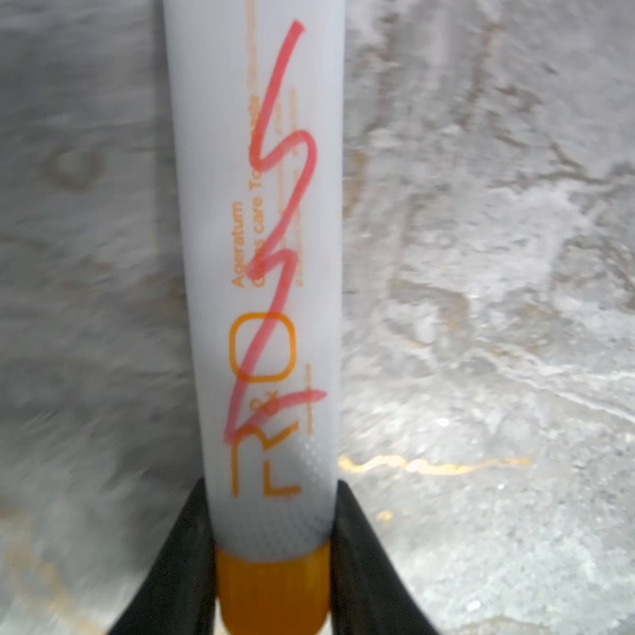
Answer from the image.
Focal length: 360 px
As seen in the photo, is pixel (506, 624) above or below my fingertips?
Below.
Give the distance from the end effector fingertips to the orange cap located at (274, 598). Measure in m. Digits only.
0.020
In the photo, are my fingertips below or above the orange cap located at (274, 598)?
Above.
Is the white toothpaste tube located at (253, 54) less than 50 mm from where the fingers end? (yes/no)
No.
